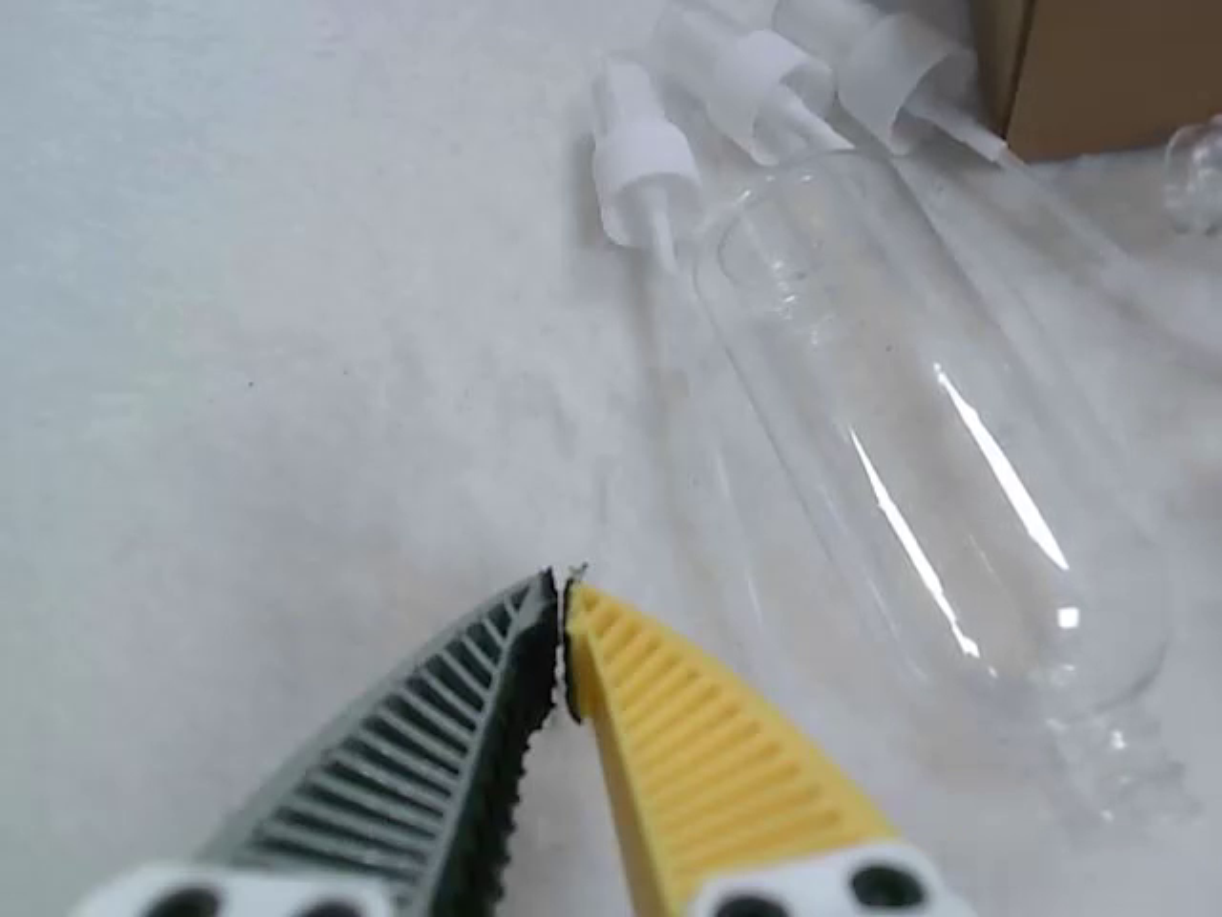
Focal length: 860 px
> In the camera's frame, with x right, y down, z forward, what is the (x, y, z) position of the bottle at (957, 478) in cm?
(6.2, 0.3, 15.6)
